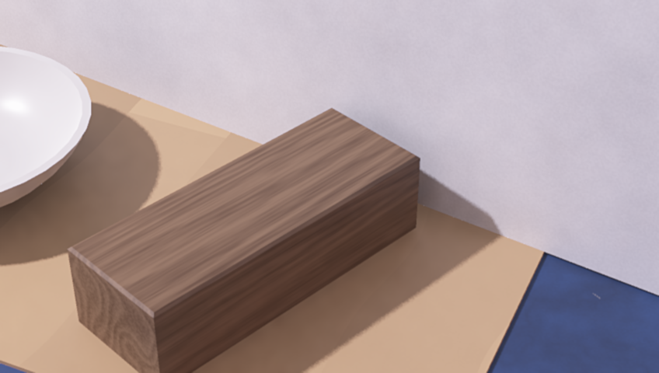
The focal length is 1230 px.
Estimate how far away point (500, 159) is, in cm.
38.2
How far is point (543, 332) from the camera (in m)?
0.36
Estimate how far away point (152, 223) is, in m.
0.35
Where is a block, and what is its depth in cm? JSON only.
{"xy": [243, 243], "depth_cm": 34.7}
